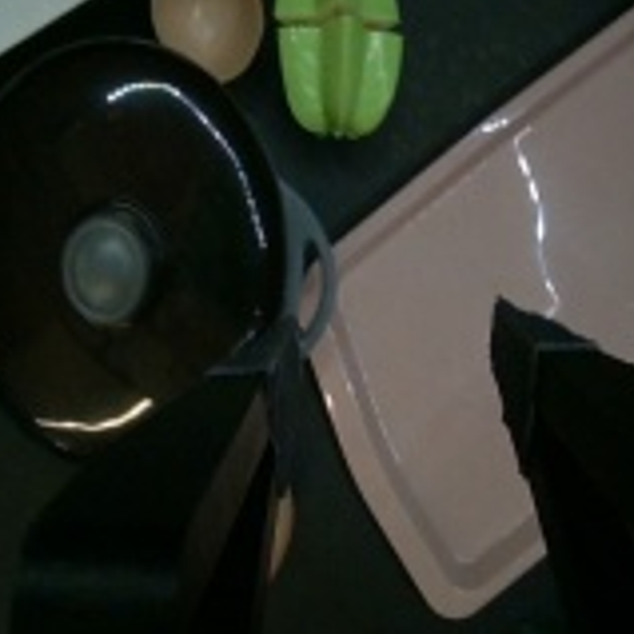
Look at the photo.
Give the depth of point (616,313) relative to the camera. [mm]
293 mm.
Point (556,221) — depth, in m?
0.287 m.
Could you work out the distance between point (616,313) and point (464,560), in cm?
11.5 cm.
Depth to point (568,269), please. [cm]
28.9 cm.
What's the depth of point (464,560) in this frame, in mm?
298 mm.
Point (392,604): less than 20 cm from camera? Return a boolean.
False
